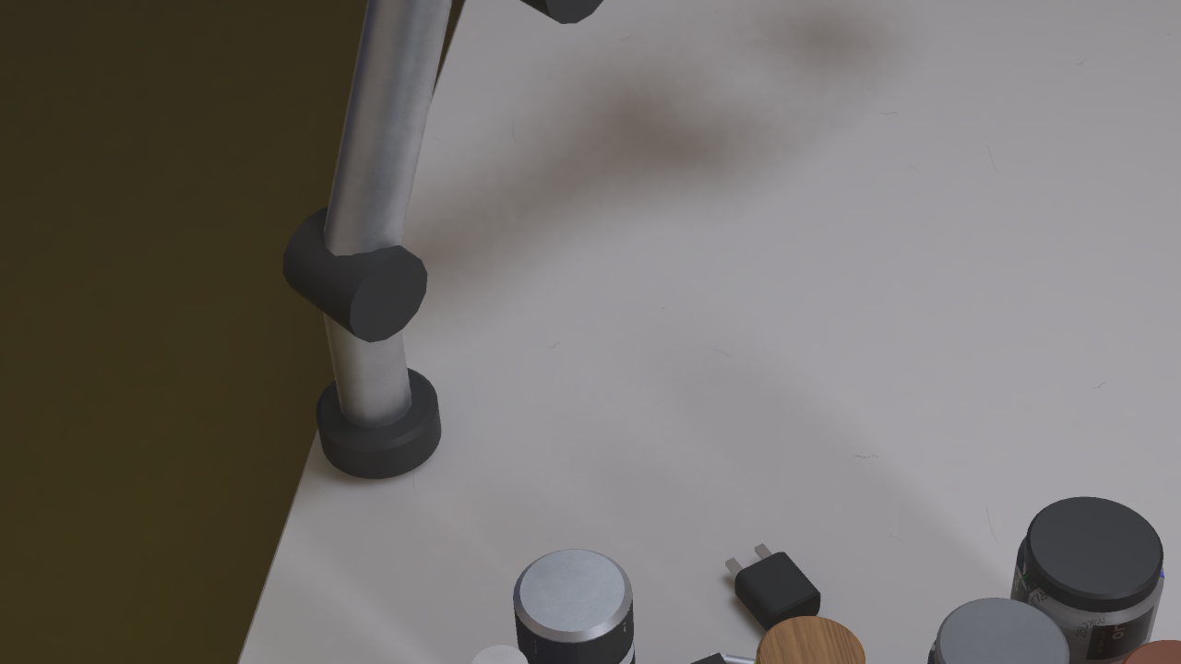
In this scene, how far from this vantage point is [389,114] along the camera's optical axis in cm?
116.6

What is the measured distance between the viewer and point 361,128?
1.17m

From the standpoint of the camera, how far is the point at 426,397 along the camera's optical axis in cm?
132.2

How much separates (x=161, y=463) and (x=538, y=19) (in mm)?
943

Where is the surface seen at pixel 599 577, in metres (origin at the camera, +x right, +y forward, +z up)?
(0.005, 1.091, -0.136)

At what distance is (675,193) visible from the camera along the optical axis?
152.4 cm

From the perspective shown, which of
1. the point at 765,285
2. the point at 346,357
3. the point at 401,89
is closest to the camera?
the point at 401,89

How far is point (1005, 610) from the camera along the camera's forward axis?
40.83 inches

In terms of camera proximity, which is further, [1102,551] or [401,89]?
[401,89]

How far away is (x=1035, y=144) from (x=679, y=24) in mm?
329

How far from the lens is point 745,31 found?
167.7cm

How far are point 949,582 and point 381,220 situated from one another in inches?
16.53

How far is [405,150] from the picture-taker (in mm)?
1182

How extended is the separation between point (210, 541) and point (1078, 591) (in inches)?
56.98

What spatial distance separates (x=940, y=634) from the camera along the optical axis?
1028mm

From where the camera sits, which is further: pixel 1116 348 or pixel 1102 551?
pixel 1116 348

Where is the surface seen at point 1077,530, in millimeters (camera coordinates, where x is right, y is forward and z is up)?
(264, 1066, -108)
